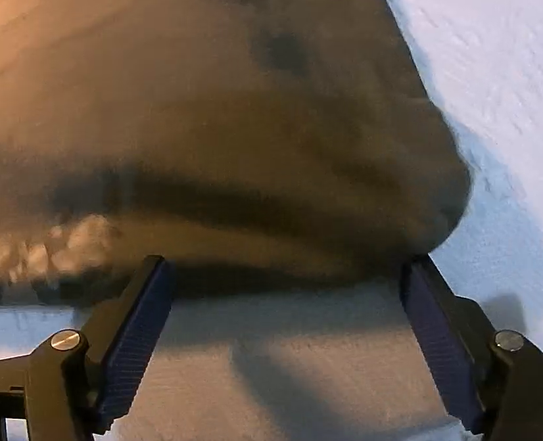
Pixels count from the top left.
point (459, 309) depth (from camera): 9 cm
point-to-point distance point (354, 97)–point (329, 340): 9 cm
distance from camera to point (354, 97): 15 cm
